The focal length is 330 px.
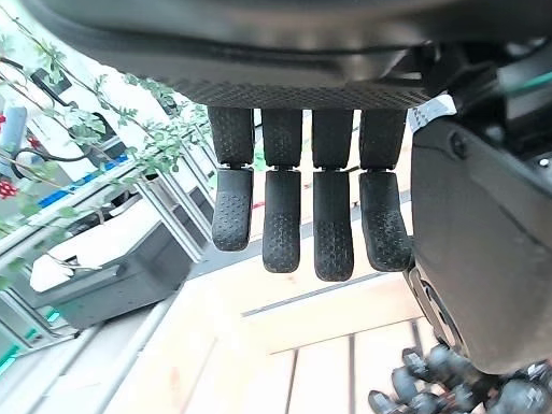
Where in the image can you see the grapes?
[498, 410]

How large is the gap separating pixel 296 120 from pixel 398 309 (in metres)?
0.308

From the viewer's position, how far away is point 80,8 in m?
0.047

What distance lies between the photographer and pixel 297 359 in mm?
403

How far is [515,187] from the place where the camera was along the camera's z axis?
0.051 metres

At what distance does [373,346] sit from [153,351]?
0.746 ft

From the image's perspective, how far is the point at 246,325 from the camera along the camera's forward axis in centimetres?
40.2

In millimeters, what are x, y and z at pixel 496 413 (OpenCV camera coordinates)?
(145, 135, 206)

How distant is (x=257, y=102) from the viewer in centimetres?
8.6

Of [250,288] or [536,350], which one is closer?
[536,350]

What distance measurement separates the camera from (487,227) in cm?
5.9

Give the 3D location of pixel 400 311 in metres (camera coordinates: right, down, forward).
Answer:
(0.140, 0.117, 0.359)

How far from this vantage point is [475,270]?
68 mm

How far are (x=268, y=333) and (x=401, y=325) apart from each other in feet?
0.529

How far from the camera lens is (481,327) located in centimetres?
7.4

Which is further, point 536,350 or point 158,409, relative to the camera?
point 158,409

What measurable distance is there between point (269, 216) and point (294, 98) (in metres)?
0.065

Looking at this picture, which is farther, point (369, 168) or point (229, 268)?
point (229, 268)
